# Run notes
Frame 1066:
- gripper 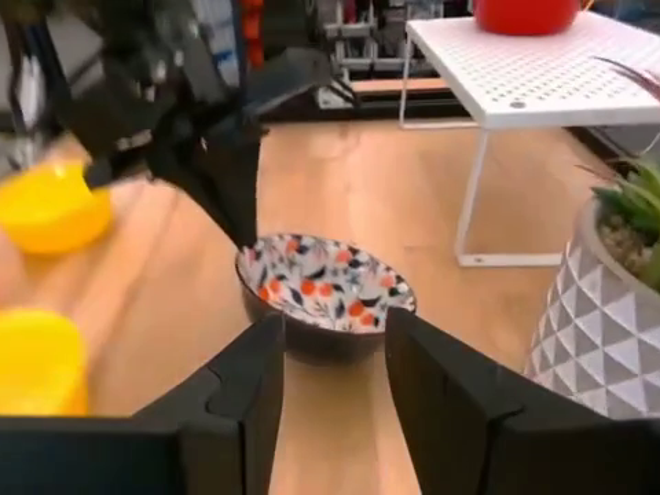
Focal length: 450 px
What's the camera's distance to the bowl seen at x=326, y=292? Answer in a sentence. The distance between the lens and the bowl seen at x=326, y=292 is 32.3 cm.
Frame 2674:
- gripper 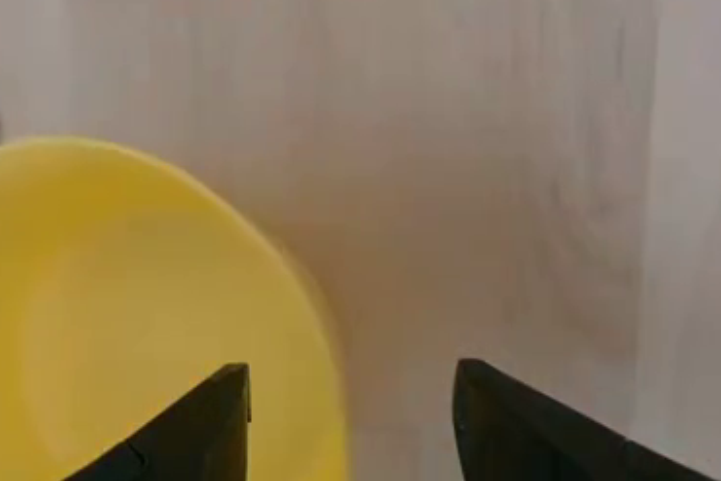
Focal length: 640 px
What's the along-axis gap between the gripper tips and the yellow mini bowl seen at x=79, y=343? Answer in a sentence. The gripper's remaining advance to be level with the yellow mini bowl seen at x=79, y=343 is 6.4 cm.
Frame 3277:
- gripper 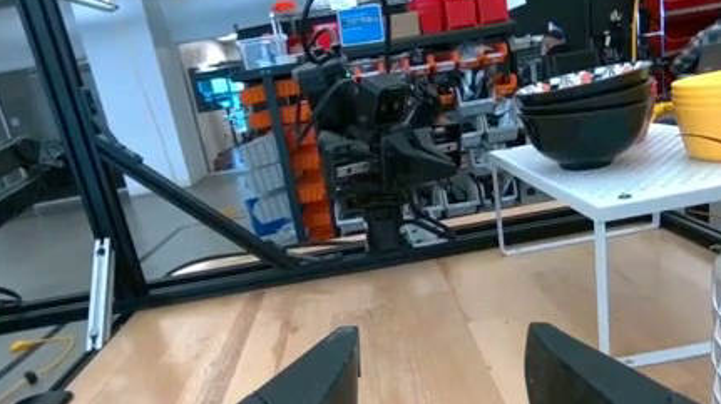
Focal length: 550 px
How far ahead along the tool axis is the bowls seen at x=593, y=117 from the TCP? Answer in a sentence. Only counting the approach direction, the bowls seen at x=593, y=117 are forward of the fingertip plane by 36.5 cm.
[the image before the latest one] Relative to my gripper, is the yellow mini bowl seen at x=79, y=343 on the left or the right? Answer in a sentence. The lateral correction needed for the yellow mini bowl seen at x=79, y=343 is to the left.
